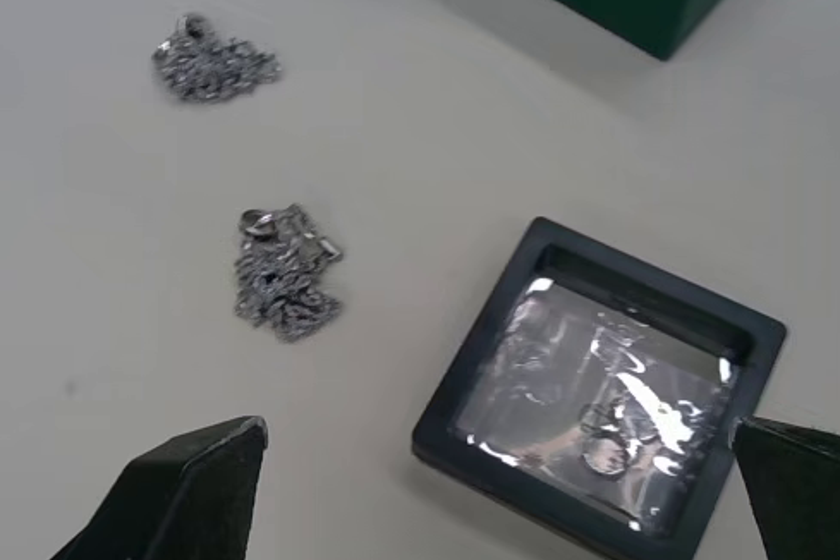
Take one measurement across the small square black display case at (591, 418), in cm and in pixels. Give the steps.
True size ≈ 7.1 cm
Edge pixels: (539, 523), (665, 271)
Size in the image = sqrt((665 - 539)^2 + (523 - 271)^2) = 282 px
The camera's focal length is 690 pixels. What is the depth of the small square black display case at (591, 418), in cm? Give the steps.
Depth = focal length * true size / size in the image = 690 * 7.1 / 282 = 17.4 cm
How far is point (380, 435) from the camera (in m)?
0.175
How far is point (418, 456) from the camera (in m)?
0.167
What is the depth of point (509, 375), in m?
0.178
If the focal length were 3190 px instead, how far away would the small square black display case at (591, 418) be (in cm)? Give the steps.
Depth = focal length * true size / size in the image = 3190 * 7.1 / 282 = 80.3 cm
